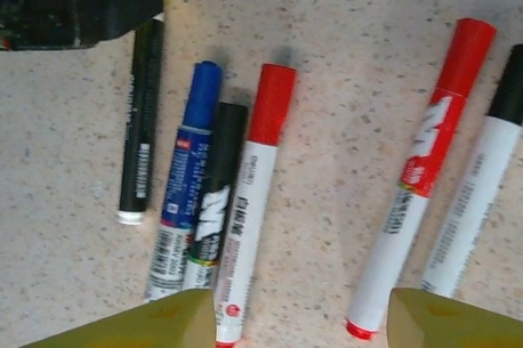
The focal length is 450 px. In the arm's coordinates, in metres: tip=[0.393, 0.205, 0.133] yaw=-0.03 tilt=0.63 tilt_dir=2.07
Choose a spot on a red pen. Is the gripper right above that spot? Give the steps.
Red pen: pixel (426, 172)
Spot straight below the gripper: (384, 241)
Offset right in the image ≈ 0.018 m
Offset up in the image ≈ 0.029 m
Image right, in the arm's axes = (cos(yaw), sin(yaw)) = (cos(-0.03), sin(-0.03)) = (1.000, -0.030)
Image up, in the arm's axes = (-sin(yaw), cos(yaw)) = (0.030, 1.000)
Move = offset right · image right + offset up · image up = 0.018 · (1.000, -0.030) + 0.029 · (0.030, 1.000) = (0.019, 0.028) m
Goal = tip + move = (0.393, 0.205) + (0.019, 0.028) = (0.412, 0.233) m
Length of the move = √(0.019² + 0.028²) = 0.034 m
Lined up (within 0.02 m)? 0.034 ≥ 0.02, so no
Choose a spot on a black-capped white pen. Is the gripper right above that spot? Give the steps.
Black-capped white pen: pixel (483, 180)
Spot straight below the gripper: (384, 241)
Offset right in the image ≈ 0.040 m
Offset up in the image ≈ 0.025 m
Image right, in the arm's axes = (cos(yaw), sin(yaw)) = (cos(-0.03), sin(-0.03)) = (1.000, -0.030)
Image up, in the arm's axes = (-sin(yaw), cos(yaw)) = (0.030, 1.000)
Move = offset right · image right + offset up · image up = 0.040 · (1.000, -0.030) + 0.025 · (0.030, 1.000) = (0.041, 0.024) m
Goal = tip + move = (0.393, 0.205) + (0.041, 0.024) = (0.434, 0.229) m
Length of the move = √(0.041² + 0.024²) = 0.048 m
Lined up (within 0.02 m)? 0.048 ≥ 0.02, so no
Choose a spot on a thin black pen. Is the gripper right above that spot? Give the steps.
Thin black pen: pixel (141, 129)
Spot straight below the gripper: (384, 241)
Offset right in the image ≈ -0.130 m
Offset up in the image ≈ 0.054 m
Image right, in the arm's axes = (cos(yaw), sin(yaw)) = (cos(-0.03), sin(-0.03)) = (1.000, -0.030)
Image up, in the arm's axes = (-sin(yaw), cos(yaw)) = (0.030, 1.000)
Move = offset right · image right + offset up · image up = -0.130 · (1.000, -0.030) + 0.054 · (0.030, 1.000) = (-0.128, 0.058) m
Goal = tip + move = (0.393, 0.205) + (-0.128, 0.058) = (0.265, 0.263) m
Length of the move = √((-0.128)² + 0.058²) = 0.141 m
Lined up (within 0.02 m)? 0.141 ≥ 0.02, so no
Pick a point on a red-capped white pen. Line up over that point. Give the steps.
Red-capped white pen: pixel (255, 197)
Spot straight below the gripper: (384, 241)
Offset right in the image ≈ -0.062 m
Offset up in the image ≈ 0.018 m
Image right, in the arm's axes = (cos(yaw), sin(yaw)) = (cos(-0.03), sin(-0.03)) = (1.000, -0.030)
Image up, in the arm's axes = (-sin(yaw), cos(yaw)) = (0.030, 1.000)
Move = offset right · image right + offset up · image up = -0.062 · (1.000, -0.030) + 0.018 · (0.030, 1.000) = (-0.061, 0.020) m
Goal = tip + move = (0.393, 0.205) + (-0.061, 0.020) = (0.332, 0.225) m
Length of the move = √((-0.061)² + 0.020²) = 0.064 m
Lined up already (within 0.02 m)? 0.064 ≥ 0.02, so no
